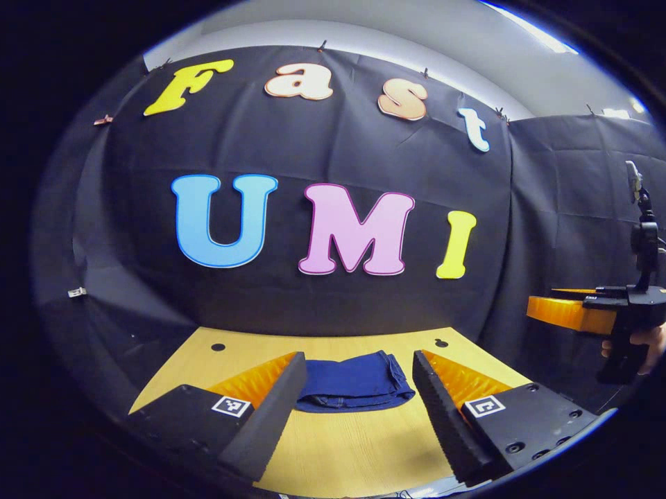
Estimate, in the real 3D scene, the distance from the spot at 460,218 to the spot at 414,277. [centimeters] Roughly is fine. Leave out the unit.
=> 32
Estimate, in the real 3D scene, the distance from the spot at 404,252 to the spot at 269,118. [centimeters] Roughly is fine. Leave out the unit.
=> 68
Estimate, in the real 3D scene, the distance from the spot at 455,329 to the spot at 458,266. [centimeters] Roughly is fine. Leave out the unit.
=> 35
